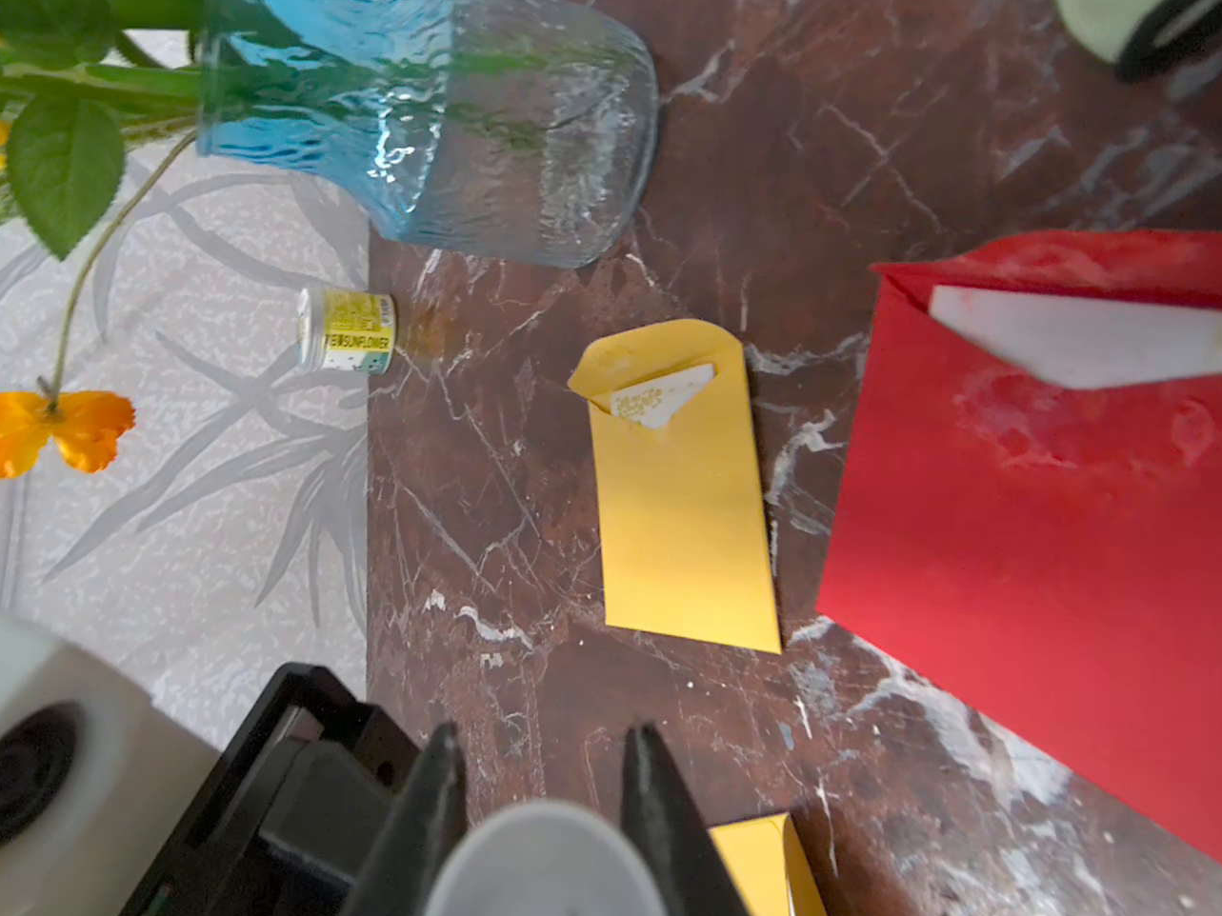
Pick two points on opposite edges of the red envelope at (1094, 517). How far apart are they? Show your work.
Physical span ≈ 12.2 cm
Endpoints: (1017, 732), (1196, 233)
Span in pixels = √((1196 - 1017)² + (732 - 233)²) = 530 px
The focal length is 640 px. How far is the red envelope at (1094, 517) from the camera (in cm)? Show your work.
Distance = focal length × physical span / span in pixels = 640 × 12.2 / 530 = 14.7 cm
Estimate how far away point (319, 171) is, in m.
0.297
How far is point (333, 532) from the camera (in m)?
0.767
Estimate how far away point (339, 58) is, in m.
0.265
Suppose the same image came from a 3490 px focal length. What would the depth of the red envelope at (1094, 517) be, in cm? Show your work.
Distance = focal length × physical span / span in pixels = 3490 × 12.2 / 530 = 80.3 cm
